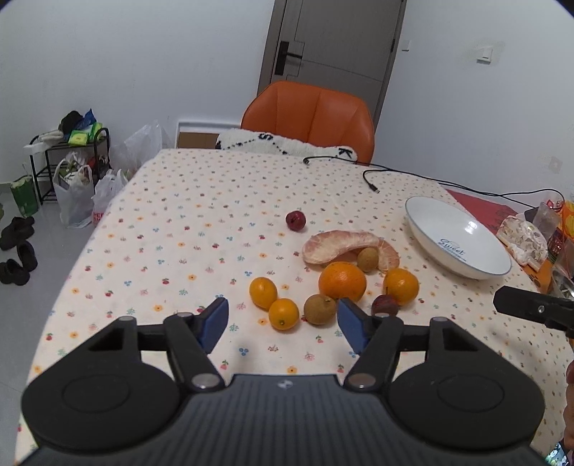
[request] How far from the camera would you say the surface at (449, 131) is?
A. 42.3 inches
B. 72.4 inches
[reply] A
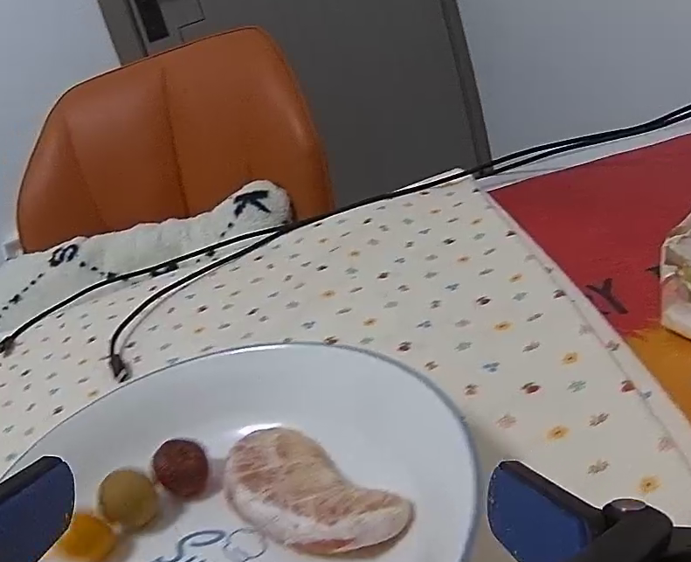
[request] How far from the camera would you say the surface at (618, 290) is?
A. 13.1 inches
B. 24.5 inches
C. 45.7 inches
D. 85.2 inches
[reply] A
